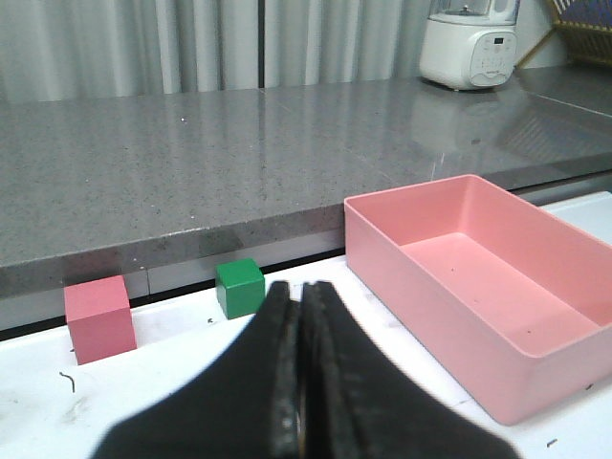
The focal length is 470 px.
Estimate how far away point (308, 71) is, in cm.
123.1
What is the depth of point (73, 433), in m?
0.424
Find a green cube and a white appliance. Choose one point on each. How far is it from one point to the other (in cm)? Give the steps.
Green cube: pixel (239, 286), depth ~ 54.4 cm
White appliance: pixel (472, 44), depth ~ 115.0 cm
Offset across the image ~ 68.7 cm
Depth offset = 115.0 - 54.4 = 60.6 cm
Straight-line distance = sqrt(offset across the image**2 + depth offset**2) = sqrt(68.7**2 + 60.6**2) = 91.6 cm
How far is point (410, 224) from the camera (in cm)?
69.8
